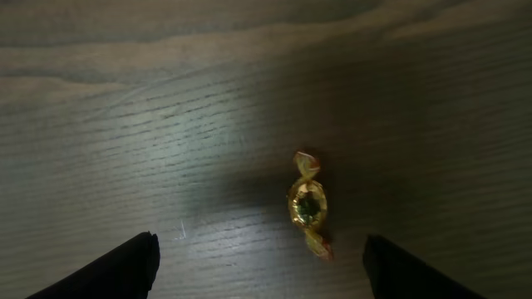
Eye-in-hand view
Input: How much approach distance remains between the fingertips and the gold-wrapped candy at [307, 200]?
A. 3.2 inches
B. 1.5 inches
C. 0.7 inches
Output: B. 1.5 inches
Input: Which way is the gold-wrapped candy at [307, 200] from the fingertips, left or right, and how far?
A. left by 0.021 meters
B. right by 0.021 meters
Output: B. right by 0.021 meters
